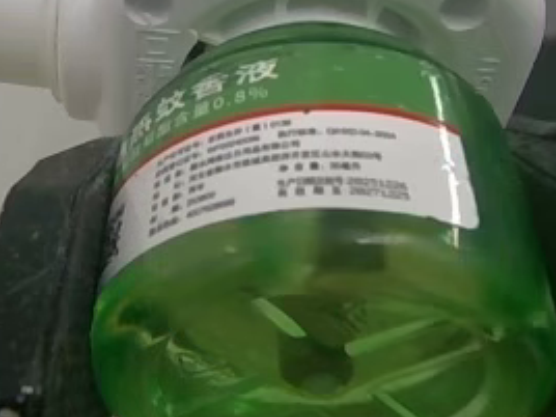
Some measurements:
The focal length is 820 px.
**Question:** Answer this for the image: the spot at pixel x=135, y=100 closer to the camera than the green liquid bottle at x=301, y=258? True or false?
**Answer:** False.

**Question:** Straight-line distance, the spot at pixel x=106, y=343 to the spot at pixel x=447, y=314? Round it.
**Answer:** That's roughly 3 cm.

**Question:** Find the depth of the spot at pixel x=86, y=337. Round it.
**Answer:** The spot at pixel x=86, y=337 sits about 7 cm away.

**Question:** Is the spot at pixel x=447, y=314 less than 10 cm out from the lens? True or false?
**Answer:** True.

